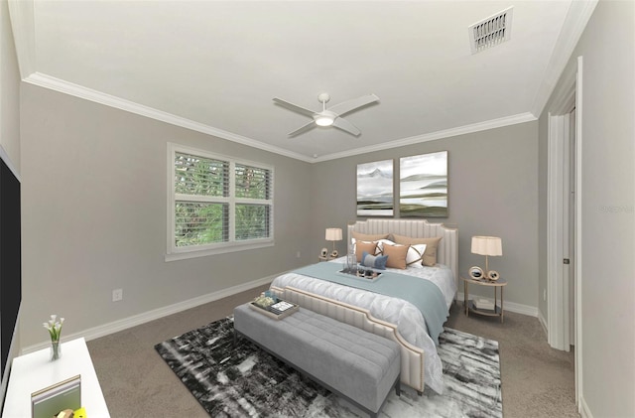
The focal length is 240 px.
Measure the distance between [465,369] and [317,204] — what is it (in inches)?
151

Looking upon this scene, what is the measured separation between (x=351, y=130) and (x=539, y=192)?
2.49m

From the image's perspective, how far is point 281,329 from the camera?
1.97 metres

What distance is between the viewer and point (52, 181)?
92.2 inches

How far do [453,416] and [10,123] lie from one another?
12.2 feet

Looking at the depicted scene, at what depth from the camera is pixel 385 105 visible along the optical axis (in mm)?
2857

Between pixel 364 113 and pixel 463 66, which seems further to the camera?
pixel 364 113

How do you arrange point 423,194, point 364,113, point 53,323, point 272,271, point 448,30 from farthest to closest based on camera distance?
point 272,271 → point 423,194 → point 364,113 → point 448,30 → point 53,323

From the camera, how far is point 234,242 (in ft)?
13.0

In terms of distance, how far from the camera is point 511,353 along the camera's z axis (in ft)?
7.47

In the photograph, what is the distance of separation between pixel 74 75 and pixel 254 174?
8.15ft

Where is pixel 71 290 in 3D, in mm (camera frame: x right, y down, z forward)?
(-2509, 831, 2439)

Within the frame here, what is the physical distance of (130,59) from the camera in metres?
2.02

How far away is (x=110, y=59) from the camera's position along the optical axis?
2.02m

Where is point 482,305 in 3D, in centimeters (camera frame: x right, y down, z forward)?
(212, 124, 306)

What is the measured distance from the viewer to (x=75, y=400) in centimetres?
98

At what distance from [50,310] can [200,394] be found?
1857 mm

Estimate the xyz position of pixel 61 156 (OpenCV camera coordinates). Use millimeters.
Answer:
(-2574, -528, 2396)

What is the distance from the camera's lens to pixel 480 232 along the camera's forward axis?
3455 mm

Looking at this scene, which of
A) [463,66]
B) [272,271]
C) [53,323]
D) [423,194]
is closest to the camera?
[53,323]

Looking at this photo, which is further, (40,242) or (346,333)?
(40,242)

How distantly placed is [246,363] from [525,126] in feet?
14.1
